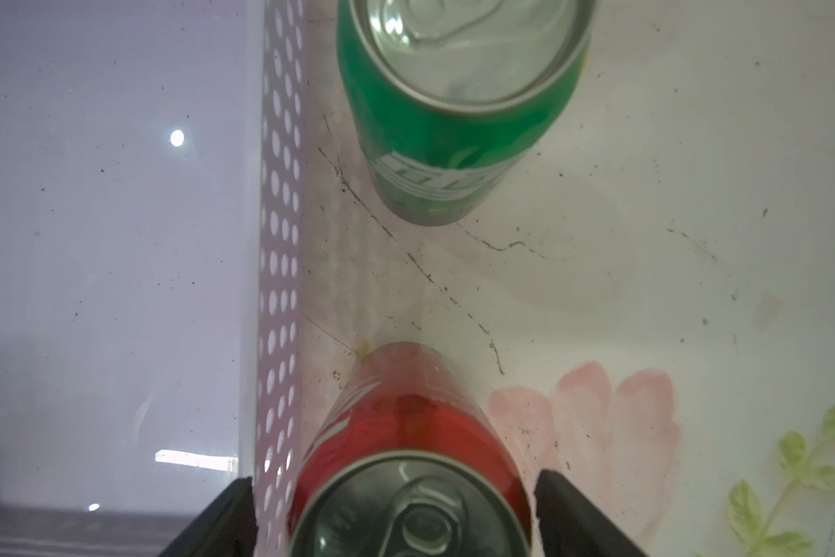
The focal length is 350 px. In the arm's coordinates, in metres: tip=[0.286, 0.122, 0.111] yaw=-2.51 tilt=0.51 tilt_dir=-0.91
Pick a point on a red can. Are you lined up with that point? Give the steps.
Red can: at (412, 422)
Where the gripper would land: (395, 494)
Gap right in the image: about 0.005 m
Gap up in the image: about 0.020 m
Image right, in the arm's axes = (cos(yaw), sin(yaw)) = (cos(-2.51), sin(-2.51)) = (-0.807, -0.590)
Image up, in the arm's axes = (-sin(yaw), cos(yaw)) = (0.590, -0.807)
Move = gap right * image right + gap up * image up = 0.005 * (-0.807, -0.590) + 0.020 * (0.590, -0.807) = (0.008, -0.019) m
New position = tip + move = (0.286, 0.122) + (0.008, -0.019) = (0.294, 0.103) m
Distance to move = sqrt(0.008^2 + (-0.019)^2) = 0.021 m
Lined up (within 0.02 m)? 0.021 >= 0.02, so no
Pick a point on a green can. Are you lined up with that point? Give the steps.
Green can: at (450, 127)
Where the gripper would land: (395, 494)
Gap right in the image: about 0.012 m
Gap up in the image: about 0.086 m
Image right, in the arm's axes = (cos(yaw), sin(yaw)) = (cos(-2.51), sin(-2.51)) = (-0.807, -0.590)
Image up, in the arm's axes = (-sin(yaw), cos(yaw)) = (0.590, -0.807)
Move = gap right * image right + gap up * image up = 0.012 * (-0.807, -0.590) + 0.086 * (0.590, -0.807) = (0.041, -0.076) m
New position = tip + move = (0.286, 0.122) + (0.041, -0.076) = (0.327, 0.046) m
Distance to move = sqrt(0.041^2 + (-0.076)^2) = 0.086 m
Lined up (within 0.02 m)? 0.086 >= 0.02, so no
